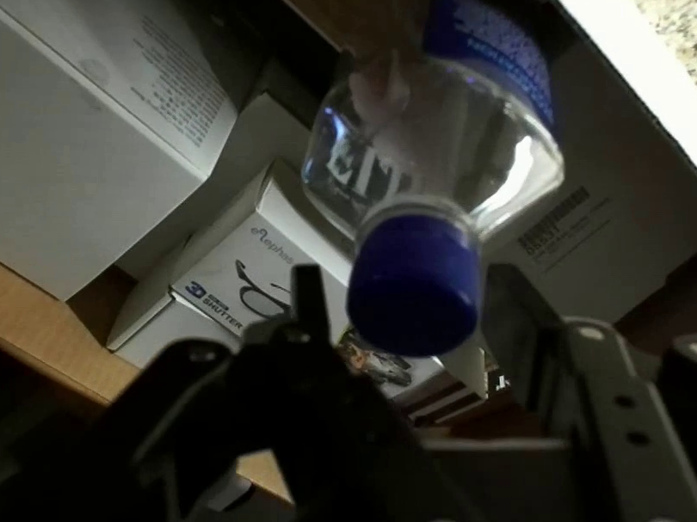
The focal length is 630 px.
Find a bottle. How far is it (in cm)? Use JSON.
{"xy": [434, 157], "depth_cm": 16.3}
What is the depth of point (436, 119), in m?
0.165
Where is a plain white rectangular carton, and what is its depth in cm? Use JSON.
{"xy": [40, 121], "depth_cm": 28.7}
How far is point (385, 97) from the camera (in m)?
0.173
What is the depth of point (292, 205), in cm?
32.5
